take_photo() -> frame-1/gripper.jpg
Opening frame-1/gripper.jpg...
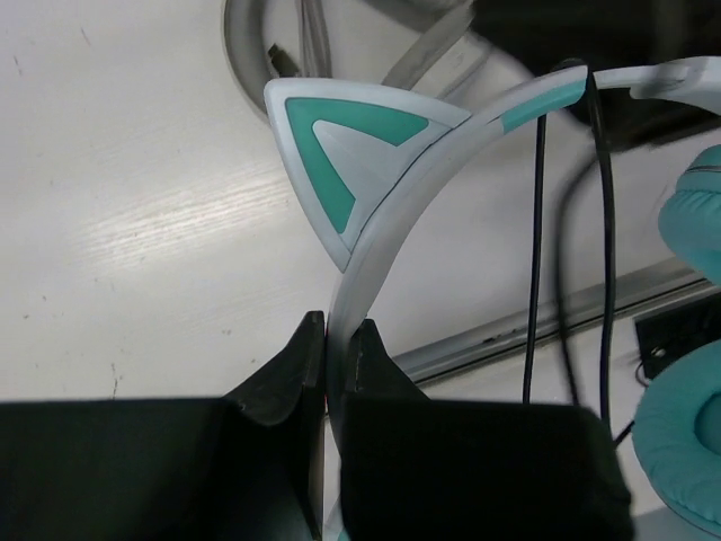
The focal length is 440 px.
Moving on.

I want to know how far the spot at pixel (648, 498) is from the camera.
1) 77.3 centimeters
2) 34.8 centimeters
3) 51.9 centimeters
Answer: 3)
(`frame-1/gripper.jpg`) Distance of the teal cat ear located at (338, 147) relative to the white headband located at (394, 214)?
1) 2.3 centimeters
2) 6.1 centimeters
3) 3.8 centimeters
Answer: 1)
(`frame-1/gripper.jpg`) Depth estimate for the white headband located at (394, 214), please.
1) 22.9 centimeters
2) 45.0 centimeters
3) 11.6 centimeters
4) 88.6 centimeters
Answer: 3)
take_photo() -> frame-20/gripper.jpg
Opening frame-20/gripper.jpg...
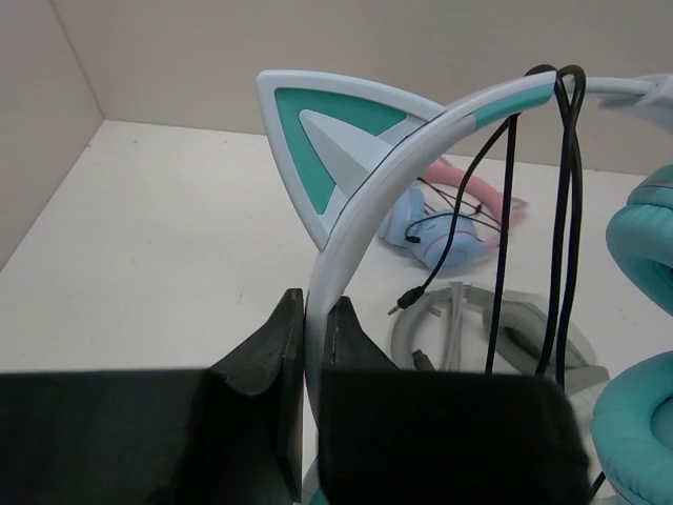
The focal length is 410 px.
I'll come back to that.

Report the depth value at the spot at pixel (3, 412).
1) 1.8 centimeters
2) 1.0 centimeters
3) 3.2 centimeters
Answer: 3)
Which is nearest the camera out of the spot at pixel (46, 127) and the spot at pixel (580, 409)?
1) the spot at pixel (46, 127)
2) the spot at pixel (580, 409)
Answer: 2)
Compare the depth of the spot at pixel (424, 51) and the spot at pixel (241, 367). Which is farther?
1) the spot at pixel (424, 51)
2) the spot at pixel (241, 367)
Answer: 1)
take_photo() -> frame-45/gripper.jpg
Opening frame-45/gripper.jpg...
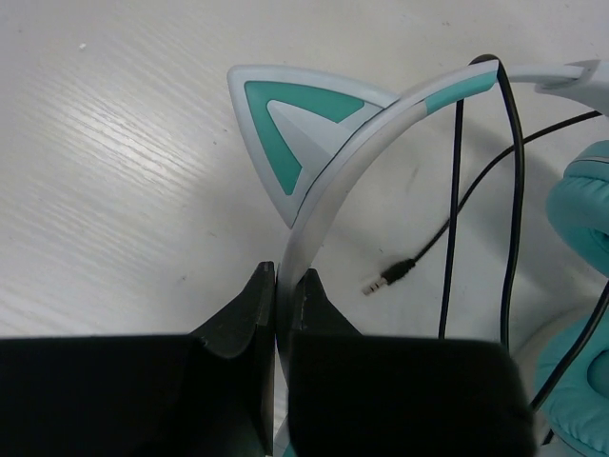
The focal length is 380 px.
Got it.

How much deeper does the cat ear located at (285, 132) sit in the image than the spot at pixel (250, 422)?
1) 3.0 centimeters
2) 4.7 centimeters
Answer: 2)
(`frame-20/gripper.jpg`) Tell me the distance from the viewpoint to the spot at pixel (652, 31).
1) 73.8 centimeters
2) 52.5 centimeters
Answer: 2)
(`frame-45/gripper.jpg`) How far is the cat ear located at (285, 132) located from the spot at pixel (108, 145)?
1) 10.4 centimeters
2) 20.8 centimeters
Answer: 1)
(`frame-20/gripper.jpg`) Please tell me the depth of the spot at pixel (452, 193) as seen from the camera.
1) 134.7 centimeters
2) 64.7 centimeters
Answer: 2)
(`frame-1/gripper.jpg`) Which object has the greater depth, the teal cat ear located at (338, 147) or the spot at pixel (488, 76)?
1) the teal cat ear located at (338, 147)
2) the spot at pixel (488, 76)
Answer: 2)
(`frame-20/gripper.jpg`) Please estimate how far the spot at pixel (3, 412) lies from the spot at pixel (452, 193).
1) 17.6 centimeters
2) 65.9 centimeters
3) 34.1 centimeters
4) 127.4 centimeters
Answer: 2)
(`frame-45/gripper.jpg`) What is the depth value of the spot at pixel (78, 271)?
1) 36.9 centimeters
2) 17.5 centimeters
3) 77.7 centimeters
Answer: 2)
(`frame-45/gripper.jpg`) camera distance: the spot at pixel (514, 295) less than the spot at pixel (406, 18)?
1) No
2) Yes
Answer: 1)
